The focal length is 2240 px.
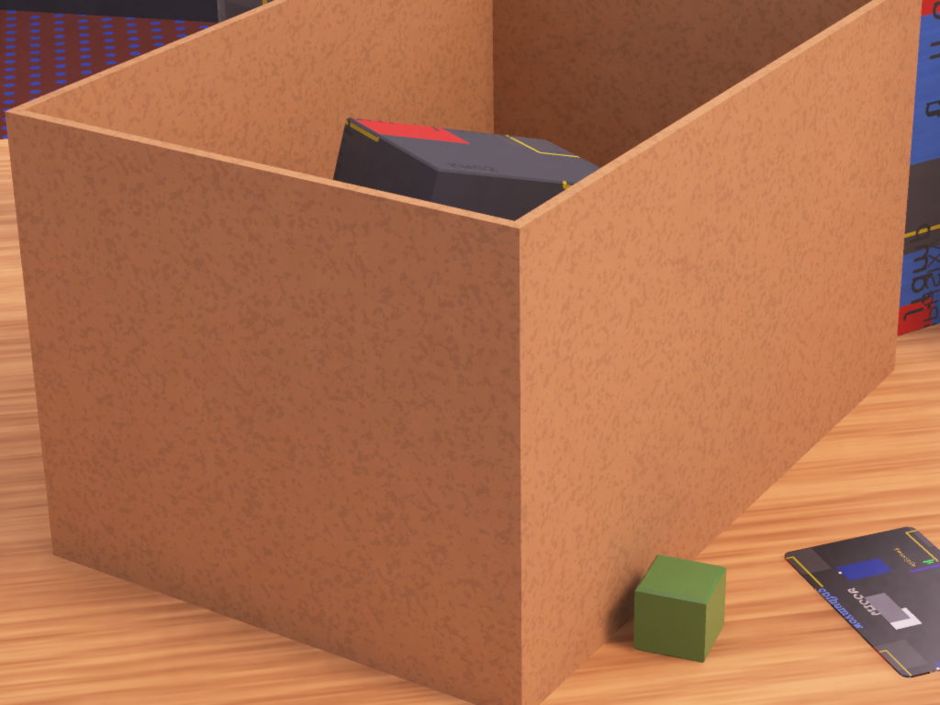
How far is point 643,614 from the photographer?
0.746 m

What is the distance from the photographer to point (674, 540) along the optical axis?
788mm

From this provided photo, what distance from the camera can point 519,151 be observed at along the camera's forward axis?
2.753 feet

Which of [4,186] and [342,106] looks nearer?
[342,106]

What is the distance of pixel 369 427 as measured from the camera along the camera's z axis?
2.316 ft

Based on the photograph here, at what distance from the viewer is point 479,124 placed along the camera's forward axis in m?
0.995

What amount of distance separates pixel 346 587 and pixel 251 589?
4.3cm

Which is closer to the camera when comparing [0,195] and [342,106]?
[342,106]

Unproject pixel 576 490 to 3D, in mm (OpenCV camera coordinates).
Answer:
(34, 44, 714)

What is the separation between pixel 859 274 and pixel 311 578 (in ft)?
0.886

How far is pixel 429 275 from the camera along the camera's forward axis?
2.197 feet

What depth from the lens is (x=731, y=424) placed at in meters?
0.808

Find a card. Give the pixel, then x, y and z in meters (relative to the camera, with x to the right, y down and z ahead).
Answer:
[882,593], at (0.144, 0.084, 0.782)

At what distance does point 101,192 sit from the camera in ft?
2.403

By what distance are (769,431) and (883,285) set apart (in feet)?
0.345

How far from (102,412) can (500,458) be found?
0.164 m

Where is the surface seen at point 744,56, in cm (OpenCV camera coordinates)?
(11.3, -12.2, 92.3)

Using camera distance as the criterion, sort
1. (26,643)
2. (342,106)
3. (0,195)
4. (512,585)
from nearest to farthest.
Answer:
(512,585)
(26,643)
(342,106)
(0,195)
